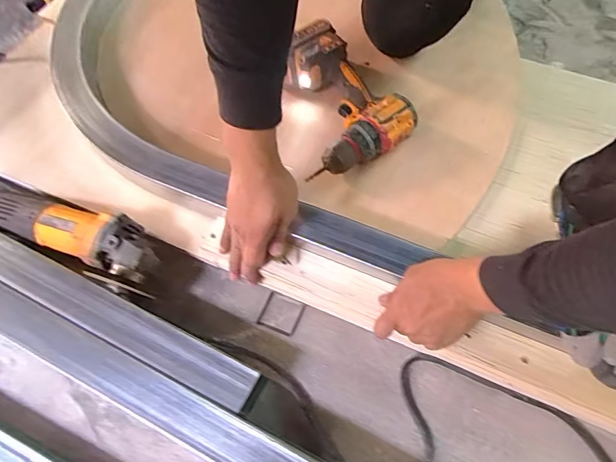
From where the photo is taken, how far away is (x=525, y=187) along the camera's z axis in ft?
1.88

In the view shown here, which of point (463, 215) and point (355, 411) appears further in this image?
point (463, 215)

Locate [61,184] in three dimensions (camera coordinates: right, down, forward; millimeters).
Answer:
(-351, -66, 663)

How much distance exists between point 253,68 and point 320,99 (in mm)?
275

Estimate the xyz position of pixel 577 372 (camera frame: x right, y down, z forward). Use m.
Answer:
(0.307, 0.161, 0.427)

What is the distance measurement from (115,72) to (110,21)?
0.12m

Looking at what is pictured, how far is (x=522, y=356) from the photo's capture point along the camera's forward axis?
44.9 centimetres

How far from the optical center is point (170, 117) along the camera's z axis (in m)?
0.70

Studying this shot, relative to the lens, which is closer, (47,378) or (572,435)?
(572,435)

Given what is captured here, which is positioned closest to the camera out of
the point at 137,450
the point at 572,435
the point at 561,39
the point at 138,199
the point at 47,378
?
the point at 572,435

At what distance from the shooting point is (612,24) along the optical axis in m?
0.73

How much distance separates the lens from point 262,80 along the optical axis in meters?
0.43

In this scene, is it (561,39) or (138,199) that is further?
(561,39)

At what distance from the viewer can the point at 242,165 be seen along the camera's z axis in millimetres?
461

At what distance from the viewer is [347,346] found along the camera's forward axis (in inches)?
20.63

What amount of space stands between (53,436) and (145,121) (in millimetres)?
442

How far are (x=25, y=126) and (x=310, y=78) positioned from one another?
47.0cm

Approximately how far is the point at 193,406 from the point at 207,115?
1.462 feet

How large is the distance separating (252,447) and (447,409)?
0.746 feet

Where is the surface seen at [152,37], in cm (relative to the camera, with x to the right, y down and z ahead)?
(-26.3, -33.7, 78.9)

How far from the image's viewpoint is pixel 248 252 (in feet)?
1.68

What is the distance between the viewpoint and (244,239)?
0.51 metres

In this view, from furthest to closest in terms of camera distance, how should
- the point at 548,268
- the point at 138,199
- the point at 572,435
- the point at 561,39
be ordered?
the point at 561,39
the point at 138,199
the point at 572,435
the point at 548,268
